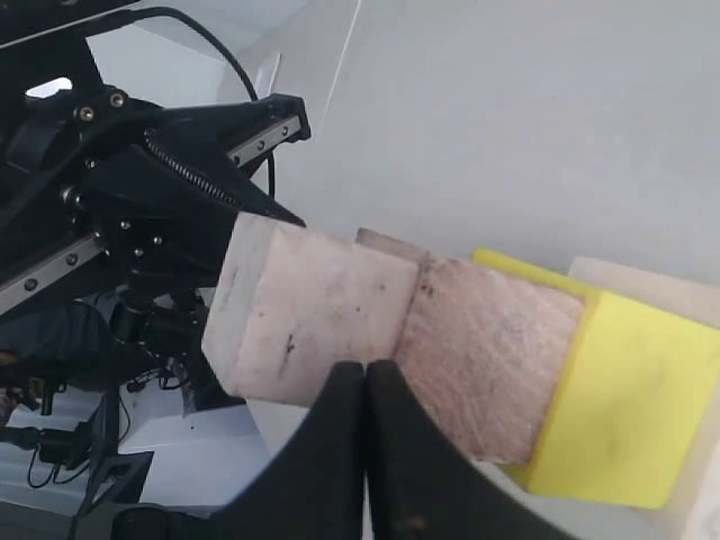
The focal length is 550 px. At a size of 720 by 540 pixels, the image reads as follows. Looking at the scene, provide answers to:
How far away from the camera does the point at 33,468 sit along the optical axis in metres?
1.73

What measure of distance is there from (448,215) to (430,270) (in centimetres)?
33.8

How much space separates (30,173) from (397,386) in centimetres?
15.3

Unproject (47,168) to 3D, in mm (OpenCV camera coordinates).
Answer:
(-103, -26, 185)

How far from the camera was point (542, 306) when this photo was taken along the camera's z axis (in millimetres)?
145

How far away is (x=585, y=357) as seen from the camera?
148 millimetres

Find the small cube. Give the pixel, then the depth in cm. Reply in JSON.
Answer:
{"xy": [303, 321], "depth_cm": 12.9}

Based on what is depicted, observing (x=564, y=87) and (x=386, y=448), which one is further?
(x=564, y=87)

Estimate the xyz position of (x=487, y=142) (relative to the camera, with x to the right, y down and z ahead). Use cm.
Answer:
(10.3, -8.4, 44.6)

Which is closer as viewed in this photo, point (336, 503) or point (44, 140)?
point (336, 503)

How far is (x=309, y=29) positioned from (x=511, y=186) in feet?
2.44

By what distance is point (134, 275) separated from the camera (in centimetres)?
20.0

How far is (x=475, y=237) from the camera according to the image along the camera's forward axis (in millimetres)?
427

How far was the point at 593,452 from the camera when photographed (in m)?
0.15

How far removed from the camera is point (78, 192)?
18.2cm

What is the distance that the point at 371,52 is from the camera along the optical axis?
718 millimetres

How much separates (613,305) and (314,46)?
2.982 ft

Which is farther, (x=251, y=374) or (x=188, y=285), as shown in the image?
(x=188, y=285)
